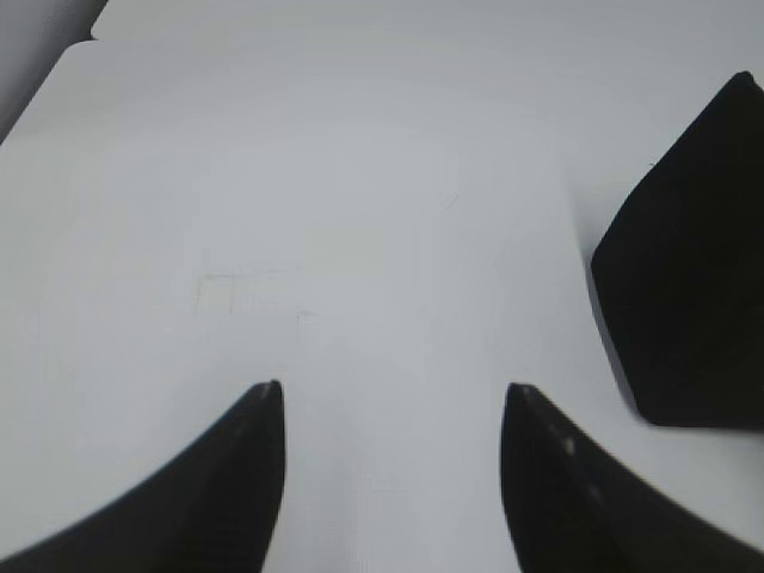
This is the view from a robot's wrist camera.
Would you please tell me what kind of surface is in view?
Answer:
It is a smooth, whitish-grey surface with a few faint marks.
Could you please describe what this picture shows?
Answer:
A mostly bare, pale surface is seen from above, with two dark gripper fingers at the bottom edge and a black, angular object partly in view on the right.
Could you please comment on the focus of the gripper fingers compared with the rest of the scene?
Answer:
The gripper fingers in the foreground look blurry, while the surface beyond them is clearer.
How far are the pincers' tips from the point at (687, 287) (centimeters)? Roughly is fine.
Answer:
23
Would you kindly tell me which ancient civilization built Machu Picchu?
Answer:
Machu Picchu was built by the Inca in the 15th century.
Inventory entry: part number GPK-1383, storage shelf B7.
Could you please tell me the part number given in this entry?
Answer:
GPK-1383
